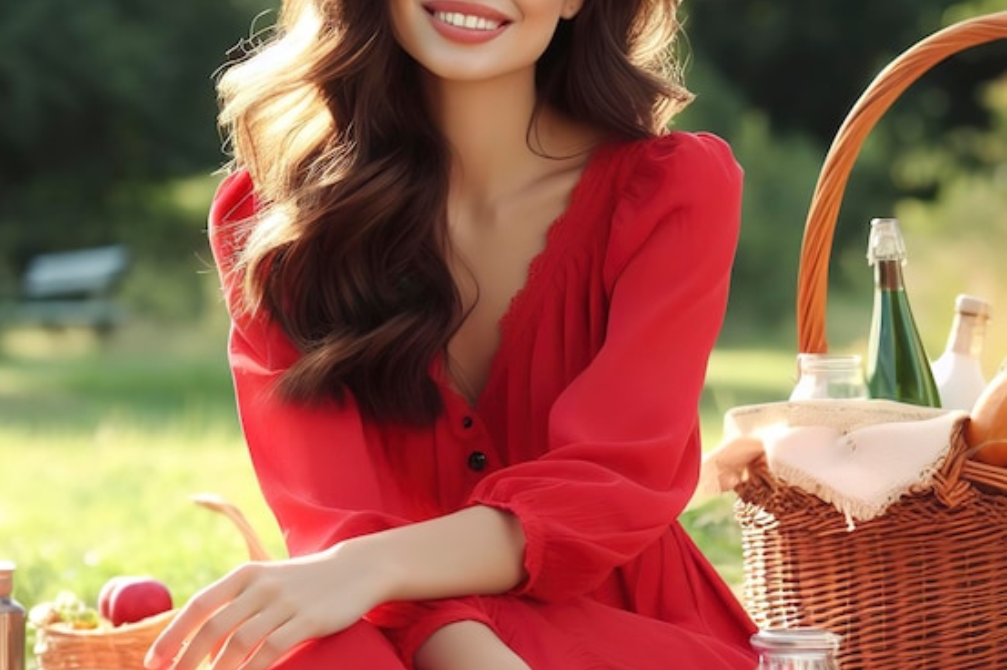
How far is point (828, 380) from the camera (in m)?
3.506
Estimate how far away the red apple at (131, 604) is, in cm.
383.4
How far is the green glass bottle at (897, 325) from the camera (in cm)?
368.4
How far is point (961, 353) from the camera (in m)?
3.639
